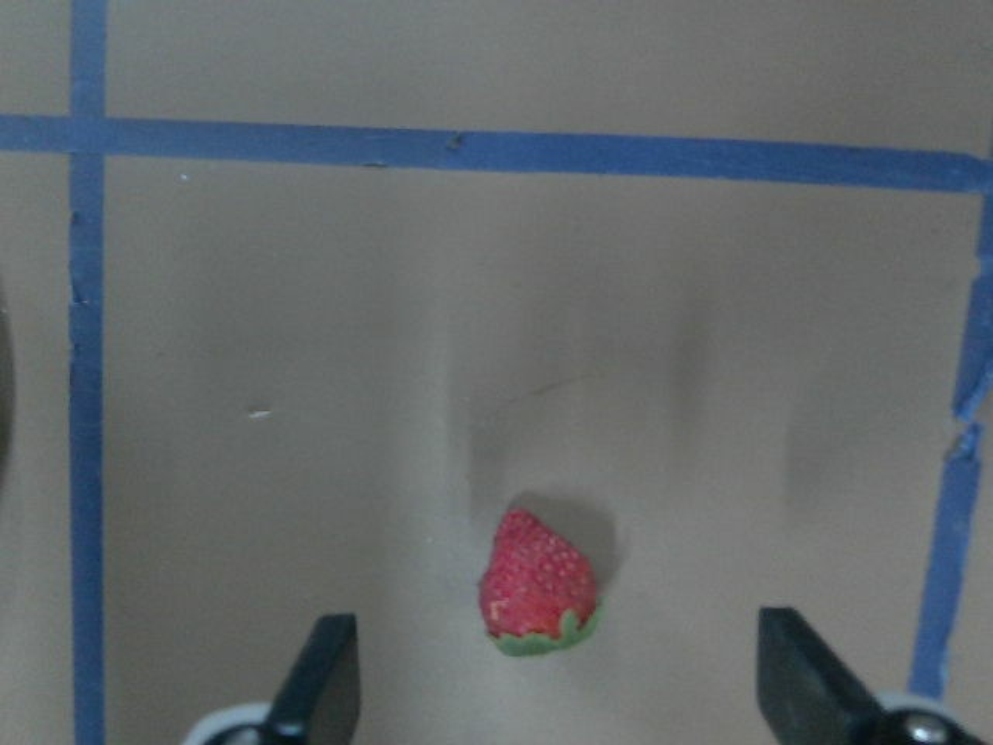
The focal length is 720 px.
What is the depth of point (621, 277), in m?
0.187
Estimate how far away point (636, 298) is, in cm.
18.7
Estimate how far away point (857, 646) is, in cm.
19.4
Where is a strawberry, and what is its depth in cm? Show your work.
Position in the image: (539, 604)
Endpoints: (528, 511), (544, 653)
Size in the image = √((544 - 528)² + (653 - 511)²) = 143 px
Actual size ≈ 3.7 cm
Depth = focal length × actual size / size in the image = 720 × 3.7 / 143 = 18.6 cm
